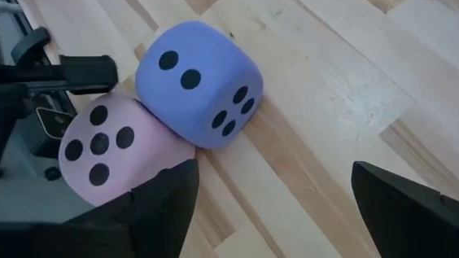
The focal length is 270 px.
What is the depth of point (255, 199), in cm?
23.9
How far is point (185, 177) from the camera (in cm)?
8.8
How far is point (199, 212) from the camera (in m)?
0.249
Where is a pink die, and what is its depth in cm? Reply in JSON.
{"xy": [120, 146], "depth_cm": 19.3}
